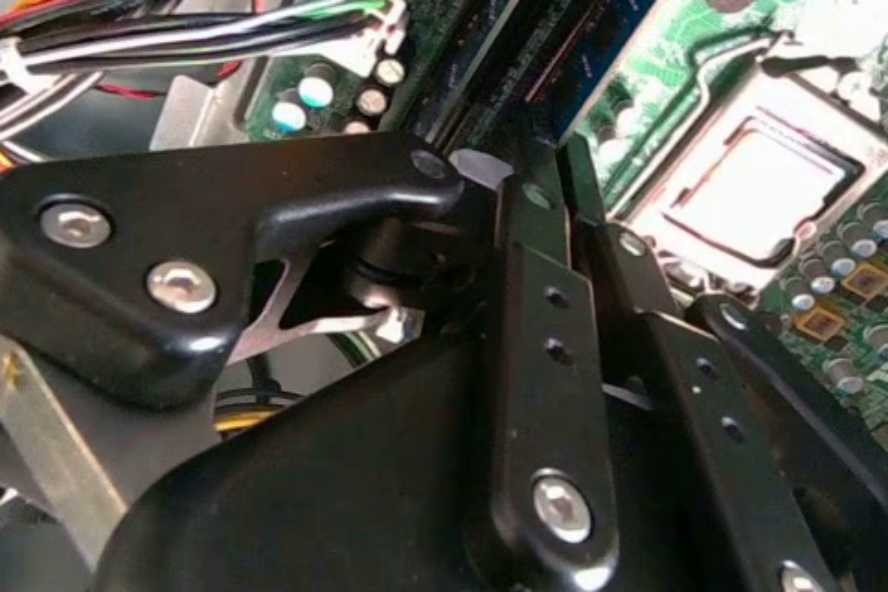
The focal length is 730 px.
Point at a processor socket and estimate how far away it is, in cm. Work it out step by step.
Pixel: (774, 166)
Edges: (681, 258), (837, 102)
Apparent span = sqrt((837 - 681)^2 + (258 - 102)^2) = 221 px
Physical span ≈ 5.5 cm
Depth = focal length * physical span / apparent span = 730 * 5.5 / 221 = 18.2 cm
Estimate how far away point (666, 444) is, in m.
0.088
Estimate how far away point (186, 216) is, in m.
0.082
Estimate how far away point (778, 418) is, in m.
0.108
